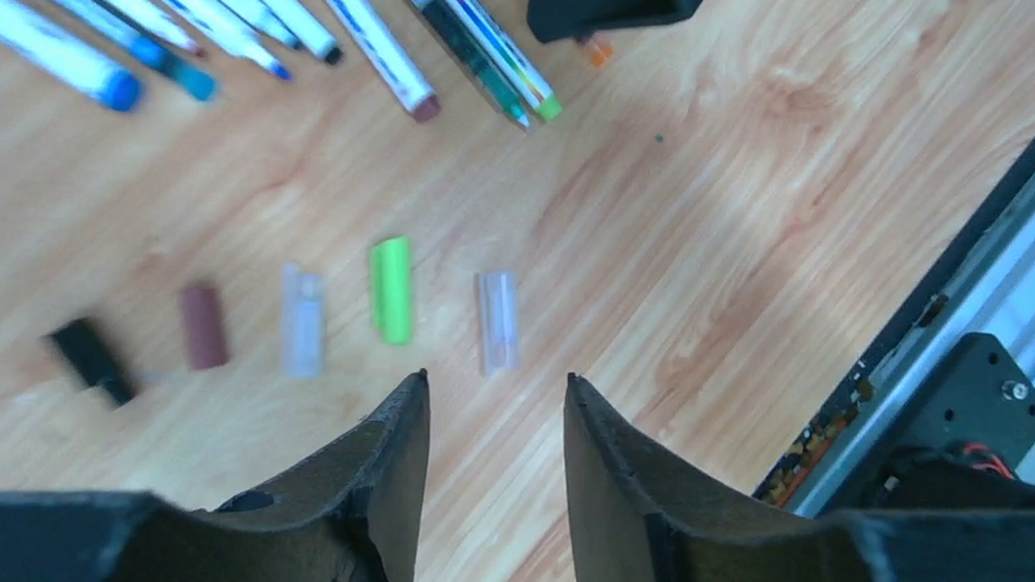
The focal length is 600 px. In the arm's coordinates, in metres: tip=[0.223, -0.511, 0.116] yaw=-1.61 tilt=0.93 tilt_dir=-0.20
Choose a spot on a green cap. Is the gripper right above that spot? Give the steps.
Green cap: pixel (393, 250)
Where the gripper would land: (444, 365)
Offset right in the picture ≈ -0.022 m
Offset up in the picture ≈ 0.045 m
Picture right, in the arm's axes = (cos(yaw), sin(yaw)) = (cos(-1.61), sin(-1.61)) = (-0.039, -0.999)
Picture up, in the arm's axes = (-sin(yaw), cos(yaw)) = (0.999, -0.039)
Move = offset right × picture right + offset up × picture up = -0.022 × (-0.039, -0.999) + 0.045 × (0.999, -0.039) = (0.046, 0.020) m
Goal = tip + move = (0.223, -0.511) + (0.046, 0.020) = (0.269, -0.491) m
Distance to move = √(0.046² + 0.020²) = 0.050 m
Lined up (within 0.02 m)? 0.050 ≥ 0.02, so no
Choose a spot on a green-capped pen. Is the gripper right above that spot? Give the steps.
Green-capped pen: pixel (451, 24)
Where the gripper would land: (444, 365)
Offset right in the picture ≈ -0.002 m
Offset up in the picture ≈ 0.136 m
Picture right, in the arm's axes = (cos(yaw), sin(yaw)) = (cos(-1.61), sin(-1.61)) = (-0.039, -0.999)
Picture up, in the arm's axes = (-sin(yaw), cos(yaw)) = (0.999, -0.039)
Move = offset right × picture right + offset up × picture up = -0.002 × (-0.039, -0.999) + 0.136 × (0.999, -0.039) = (0.136, -0.003) m
Goal = tip + move = (0.223, -0.511) + (0.136, -0.003) = (0.359, -0.514) m
Distance to move = √(0.136² + (-0.003)²) = 0.136 m
Lined up (within 0.02 m)? 0.136 ≥ 0.02, so no
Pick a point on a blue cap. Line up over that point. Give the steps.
Blue cap: pixel (121, 91)
Where the gripper would land: (444, 365)
Offset right in the picture ≈ -0.117 m
Offset up in the picture ≈ 0.095 m
Picture right, in the arm's axes = (cos(yaw), sin(yaw)) = (cos(-1.61), sin(-1.61)) = (-0.039, -0.999)
Picture up, in the arm's axes = (-sin(yaw), cos(yaw)) = (0.999, -0.039)
Move = offset right × picture right + offset up × picture up = -0.117 × (-0.039, -0.999) + 0.095 × (0.999, -0.039) = (0.099, 0.113) m
Goal = tip + move = (0.223, -0.511) + (0.099, 0.113) = (0.322, -0.398) m
Distance to move = √(0.099² + 0.113²) = 0.150 m
Lined up before the move (within 0.02 m)? 0.150 ≥ 0.02, so no
